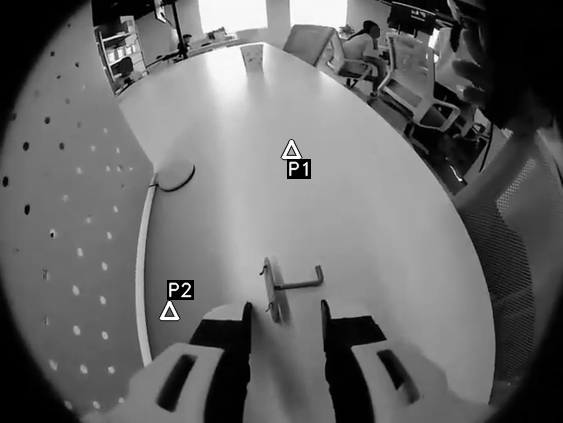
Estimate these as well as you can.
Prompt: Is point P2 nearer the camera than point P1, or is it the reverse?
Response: Point P2.

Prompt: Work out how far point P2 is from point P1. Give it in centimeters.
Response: Roughly 20.4 centimeters.

